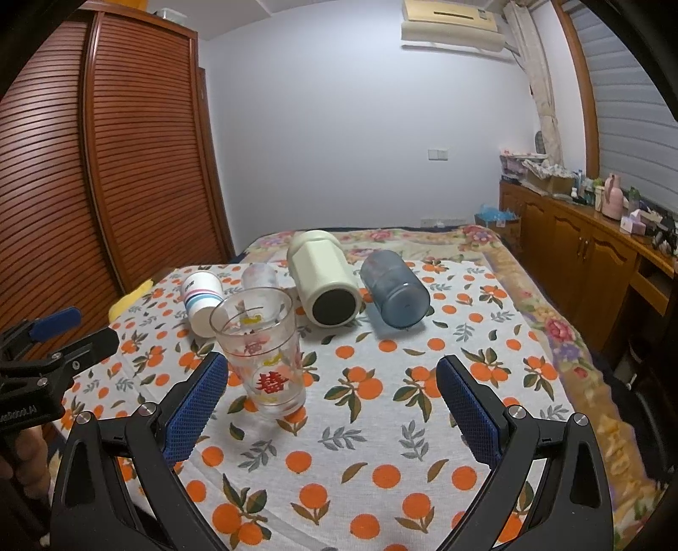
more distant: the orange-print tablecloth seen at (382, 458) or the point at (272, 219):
the point at (272, 219)
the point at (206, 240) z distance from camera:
126.4 cm
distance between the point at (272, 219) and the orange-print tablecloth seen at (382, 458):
238.6 cm
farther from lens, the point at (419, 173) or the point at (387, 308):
the point at (419, 173)
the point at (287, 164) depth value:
209.4 cm
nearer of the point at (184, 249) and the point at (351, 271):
the point at (351, 271)
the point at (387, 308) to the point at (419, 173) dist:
202.6 cm
